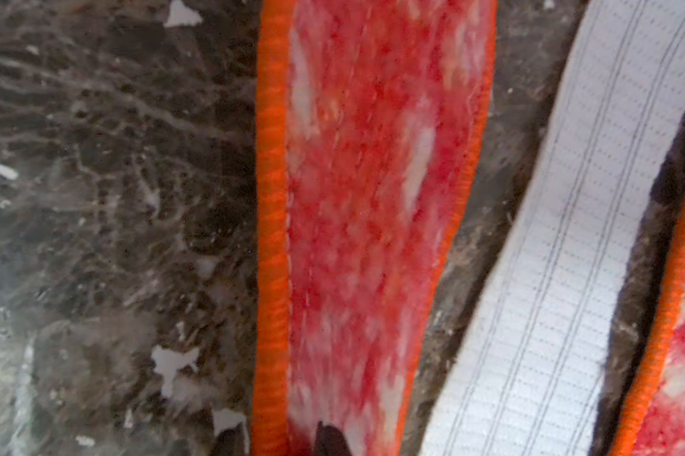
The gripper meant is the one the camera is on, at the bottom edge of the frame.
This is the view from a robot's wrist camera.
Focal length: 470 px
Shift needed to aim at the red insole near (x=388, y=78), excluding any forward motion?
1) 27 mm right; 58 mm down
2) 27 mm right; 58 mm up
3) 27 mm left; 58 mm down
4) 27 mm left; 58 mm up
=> 2) 27 mm right; 58 mm up
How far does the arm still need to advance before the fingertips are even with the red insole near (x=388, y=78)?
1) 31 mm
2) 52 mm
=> 2) 52 mm
